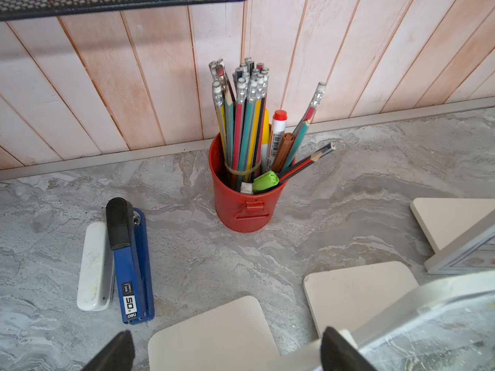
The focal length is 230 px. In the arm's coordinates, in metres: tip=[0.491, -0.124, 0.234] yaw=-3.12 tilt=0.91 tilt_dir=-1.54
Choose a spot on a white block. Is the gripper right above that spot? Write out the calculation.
White block: at (96, 265)
Where the gripper would land: (227, 328)
Offset right in the picture ≈ -0.161 m
Offset up in the picture ≈ 0.066 m
Picture right, in the arm's axes = (cos(yaw), sin(yaw)) = (cos(-3.12), sin(-3.12)) = (-1.000, -0.022)
Picture up, in the arm's axes = (-sin(yaw), cos(yaw)) = (0.022, -1.000)
Move = offset right * picture right + offset up * picture up = -0.161 * (-1.000, -0.022) + 0.066 * (0.022, -1.000) = (0.162, -0.062) m
New position = tip + move = (0.491, -0.124) + (0.162, -0.062) = (0.653, -0.186) m
Distance to move = sqrt(0.162^2 + (-0.062)^2) = 0.173 m
Lined up (within 0.02 m)? 0.173 >= 0.02, so no
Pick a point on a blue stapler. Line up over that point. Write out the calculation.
Blue stapler: at (131, 261)
Where the gripper would land: (227, 328)
Offset right in the picture ≈ -0.116 m
Offset up in the picture ≈ 0.069 m
Picture right, in the arm's axes = (cos(yaw), sin(yaw)) = (cos(-3.12), sin(-3.12)) = (-1.000, -0.022)
Picture up, in the arm's axes = (-sin(yaw), cos(yaw)) = (0.022, -1.000)
Move = offset right * picture right + offset up * picture up = -0.116 * (-1.000, -0.022) + 0.069 * (0.022, -1.000) = (0.118, -0.066) m
New position = tip + move = (0.491, -0.124) + (0.118, -0.066) = (0.609, -0.190) m
Distance to move = sqrt(0.118^2 + (-0.066)^2) = 0.135 m
Already lined up (within 0.02 m)? 0.135 >= 0.02, so no
